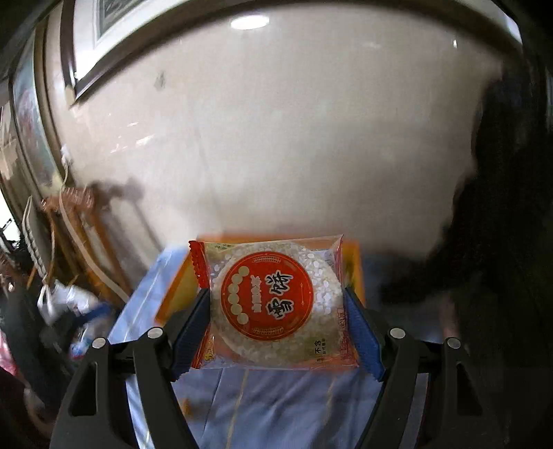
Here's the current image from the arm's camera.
### I want to know how far the point at (256, 59) is from the camera.
About 243 mm.

### From the camera's point of view, is the point at (149, 282) or the point at (272, 282) farther away?
The point at (149, 282).

### distance from camera to the point at (203, 91)?
It's 291 mm away.

### Report the depth value at the point at (113, 293).
Its depth is about 586 mm.

### Which is further off, the point at (231, 233) or the point at (359, 314)?
The point at (231, 233), by depth.

### What's the 3D distance the point at (359, 314) to the point at (272, 282)?
Estimated: 44 mm.

